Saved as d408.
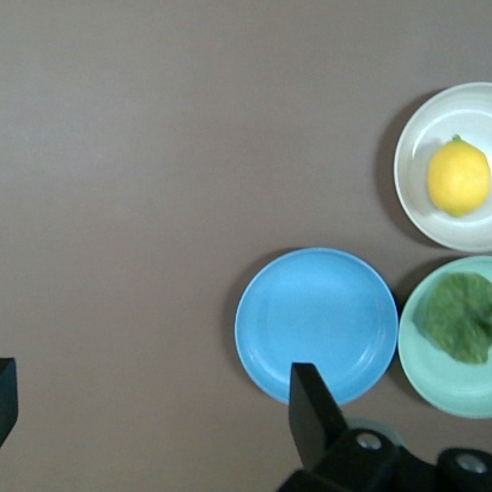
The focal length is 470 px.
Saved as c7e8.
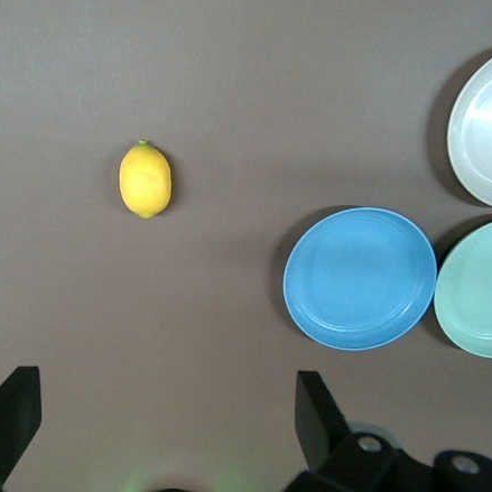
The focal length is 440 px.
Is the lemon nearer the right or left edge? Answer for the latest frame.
Left
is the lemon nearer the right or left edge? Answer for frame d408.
Right
